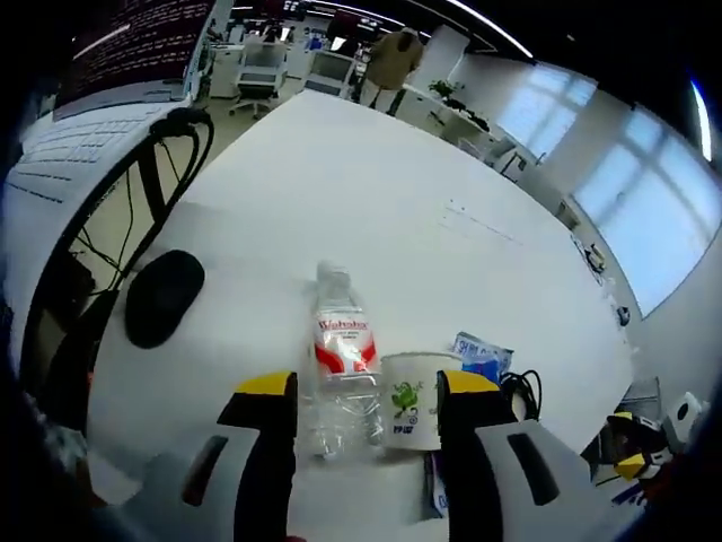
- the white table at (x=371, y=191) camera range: 0.401 meters
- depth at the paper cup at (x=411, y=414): 0.153 meters
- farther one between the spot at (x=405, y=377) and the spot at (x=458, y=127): the spot at (x=458, y=127)
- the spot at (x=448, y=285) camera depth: 0.331 meters
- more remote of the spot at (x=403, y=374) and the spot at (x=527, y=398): the spot at (x=527, y=398)
